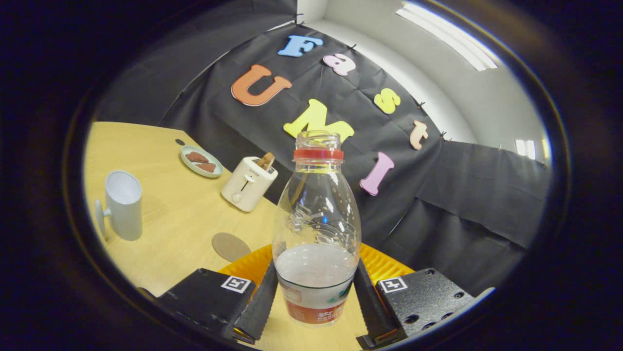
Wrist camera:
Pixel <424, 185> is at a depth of 101 cm.
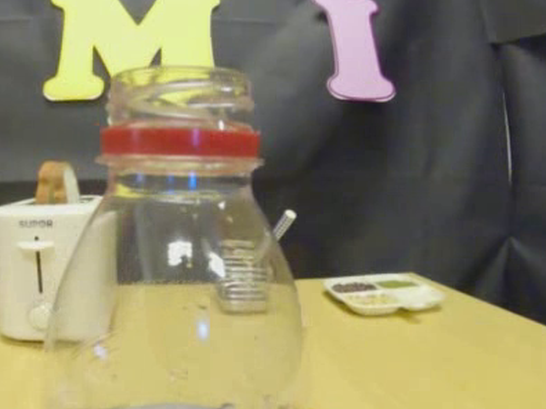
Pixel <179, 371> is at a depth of 8 cm.
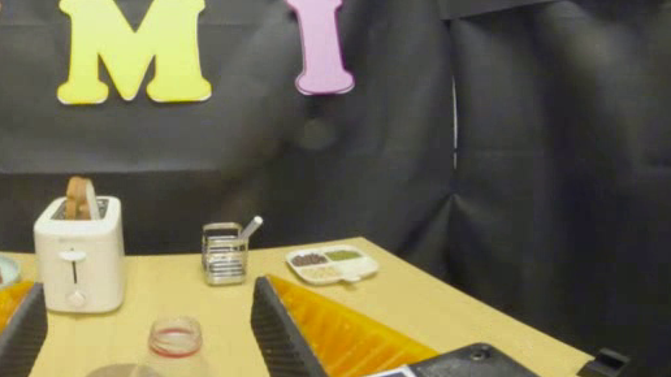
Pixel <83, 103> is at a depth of 74 cm.
